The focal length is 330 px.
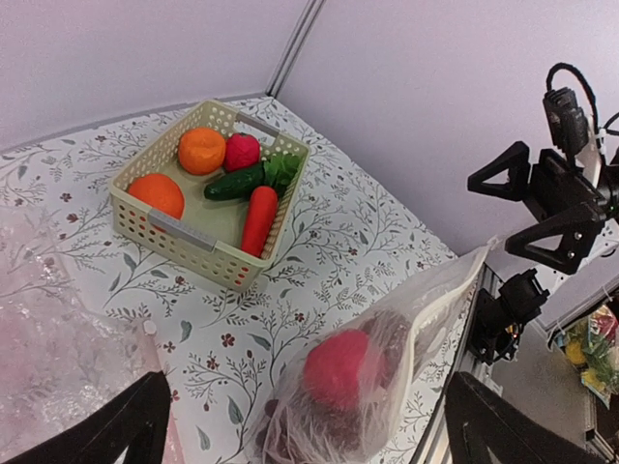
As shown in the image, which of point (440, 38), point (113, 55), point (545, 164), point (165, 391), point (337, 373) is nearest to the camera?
point (165, 391)

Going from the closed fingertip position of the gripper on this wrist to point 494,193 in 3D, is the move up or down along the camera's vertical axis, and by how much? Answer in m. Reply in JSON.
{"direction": "up", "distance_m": 0.088}

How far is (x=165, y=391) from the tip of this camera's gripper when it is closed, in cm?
4.7

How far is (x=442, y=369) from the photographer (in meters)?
0.464

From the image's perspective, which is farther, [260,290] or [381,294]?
[381,294]

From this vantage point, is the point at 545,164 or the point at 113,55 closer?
the point at 545,164

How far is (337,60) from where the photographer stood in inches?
30.27

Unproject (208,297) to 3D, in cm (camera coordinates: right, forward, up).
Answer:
(-11.9, 38.2, -8.4)

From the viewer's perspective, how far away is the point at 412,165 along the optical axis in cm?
76.1

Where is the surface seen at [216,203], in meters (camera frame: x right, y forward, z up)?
(-0.136, 0.486, 0.037)

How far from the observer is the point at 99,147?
0.452 metres

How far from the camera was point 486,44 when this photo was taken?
0.556 meters

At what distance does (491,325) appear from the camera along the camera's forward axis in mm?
551

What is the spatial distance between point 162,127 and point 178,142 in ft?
0.370

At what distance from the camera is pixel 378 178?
32.56 inches

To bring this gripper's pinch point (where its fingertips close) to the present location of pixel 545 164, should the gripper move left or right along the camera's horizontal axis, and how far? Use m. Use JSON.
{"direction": "right", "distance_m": 0.244}

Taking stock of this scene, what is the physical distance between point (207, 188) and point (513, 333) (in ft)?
2.151

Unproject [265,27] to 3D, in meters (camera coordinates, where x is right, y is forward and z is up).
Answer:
(-0.097, 0.678, 0.473)

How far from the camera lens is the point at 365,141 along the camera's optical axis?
0.811 meters

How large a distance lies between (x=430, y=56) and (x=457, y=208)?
14.19 inches

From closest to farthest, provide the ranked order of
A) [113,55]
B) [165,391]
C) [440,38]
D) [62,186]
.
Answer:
[165,391] < [62,186] < [113,55] < [440,38]

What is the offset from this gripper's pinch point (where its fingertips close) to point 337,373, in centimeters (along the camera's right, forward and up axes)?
(2.4, 14.7, -6.2)

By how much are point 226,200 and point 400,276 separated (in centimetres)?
32.7

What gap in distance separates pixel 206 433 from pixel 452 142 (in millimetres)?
717

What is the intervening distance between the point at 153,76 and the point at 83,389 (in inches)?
21.29

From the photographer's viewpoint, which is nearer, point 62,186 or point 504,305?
point 62,186

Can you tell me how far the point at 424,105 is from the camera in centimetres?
69.2
